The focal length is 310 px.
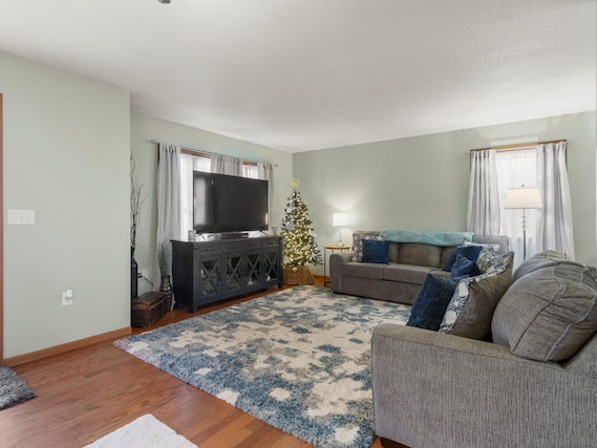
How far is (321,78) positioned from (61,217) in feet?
8.76

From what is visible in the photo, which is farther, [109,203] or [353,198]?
[353,198]

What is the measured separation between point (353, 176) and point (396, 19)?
3.71m

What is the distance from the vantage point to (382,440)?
153cm

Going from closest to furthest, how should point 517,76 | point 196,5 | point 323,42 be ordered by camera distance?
1. point 196,5
2. point 323,42
3. point 517,76

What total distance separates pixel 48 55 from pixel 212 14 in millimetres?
1544

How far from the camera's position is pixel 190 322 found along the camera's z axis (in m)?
3.41

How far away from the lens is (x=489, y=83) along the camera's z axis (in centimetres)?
304

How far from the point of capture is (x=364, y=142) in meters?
5.53

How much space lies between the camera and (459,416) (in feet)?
4.29

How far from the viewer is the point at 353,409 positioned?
1.86m

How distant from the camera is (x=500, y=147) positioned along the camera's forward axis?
14.3ft

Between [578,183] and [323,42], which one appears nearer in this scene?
[323,42]

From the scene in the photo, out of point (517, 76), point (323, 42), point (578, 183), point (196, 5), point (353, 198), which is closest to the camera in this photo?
point (196, 5)

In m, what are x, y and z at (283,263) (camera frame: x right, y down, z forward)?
(-0.27, 0.72, 5.64)

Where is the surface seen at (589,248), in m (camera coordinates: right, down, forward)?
(3.61, 0.30, 3.89)

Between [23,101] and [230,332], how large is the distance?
267cm

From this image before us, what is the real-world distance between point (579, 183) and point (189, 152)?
5.13 metres

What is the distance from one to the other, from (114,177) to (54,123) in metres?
0.65

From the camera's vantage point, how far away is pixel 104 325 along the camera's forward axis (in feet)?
9.97

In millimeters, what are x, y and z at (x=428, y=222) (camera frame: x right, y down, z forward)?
(2069, -16, 4980)

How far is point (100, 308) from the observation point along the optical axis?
301cm

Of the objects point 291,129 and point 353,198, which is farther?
point 353,198
